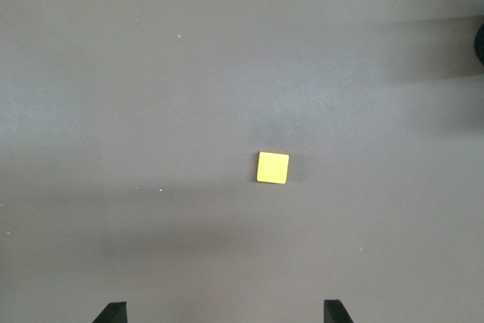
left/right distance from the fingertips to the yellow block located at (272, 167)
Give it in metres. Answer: Right: 0.056 metres.
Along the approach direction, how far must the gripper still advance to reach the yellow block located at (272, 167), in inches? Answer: 16.4 inches.
